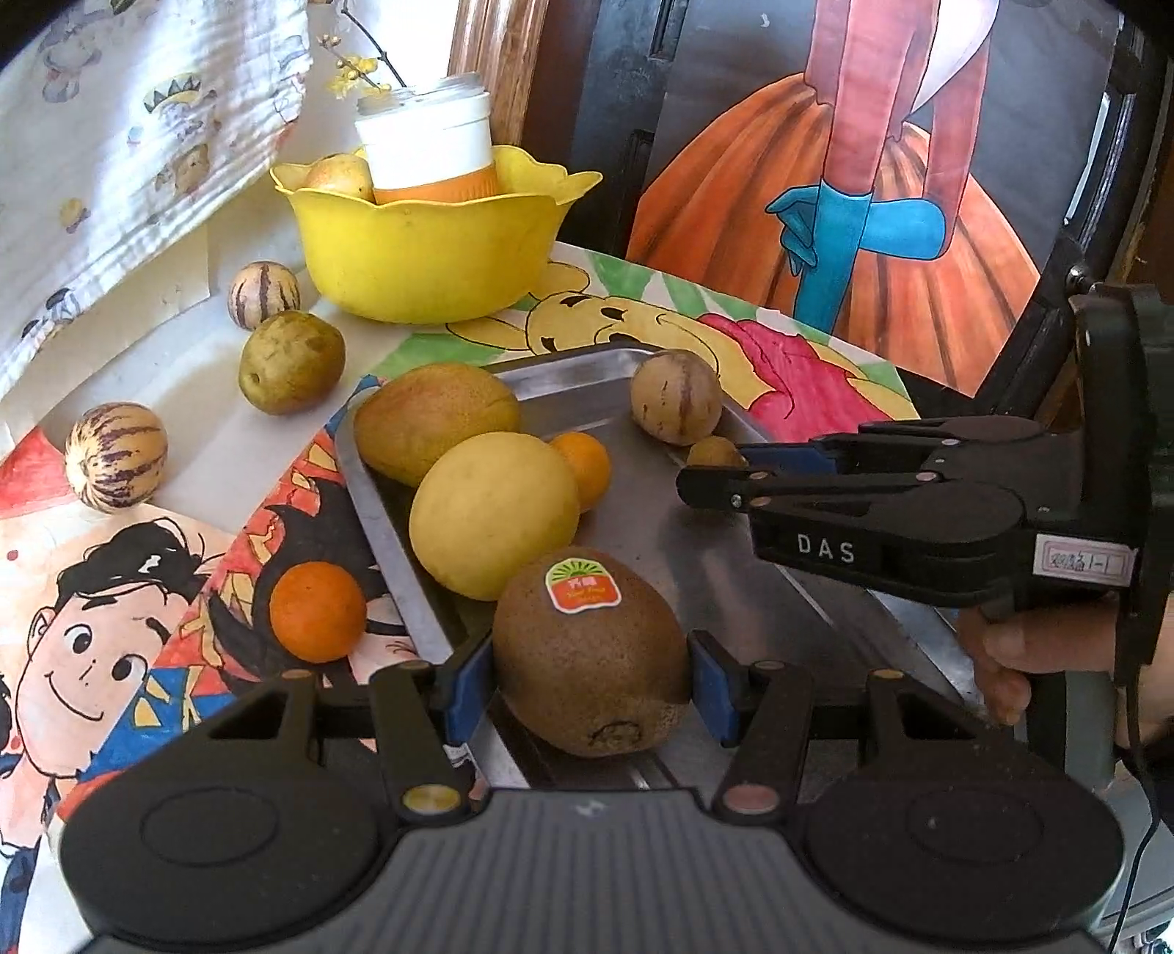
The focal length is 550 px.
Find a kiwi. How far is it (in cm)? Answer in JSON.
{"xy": [596, 677], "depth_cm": 12.2}
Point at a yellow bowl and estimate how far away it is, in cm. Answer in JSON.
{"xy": [409, 260], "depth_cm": 26.9}
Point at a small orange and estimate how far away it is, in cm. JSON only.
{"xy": [315, 604], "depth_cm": 15.3}
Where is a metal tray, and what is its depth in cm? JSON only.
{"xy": [829, 627], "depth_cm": 21.2}
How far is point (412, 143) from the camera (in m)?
0.247
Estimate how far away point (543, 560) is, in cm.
14.7
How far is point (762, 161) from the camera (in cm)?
54.6
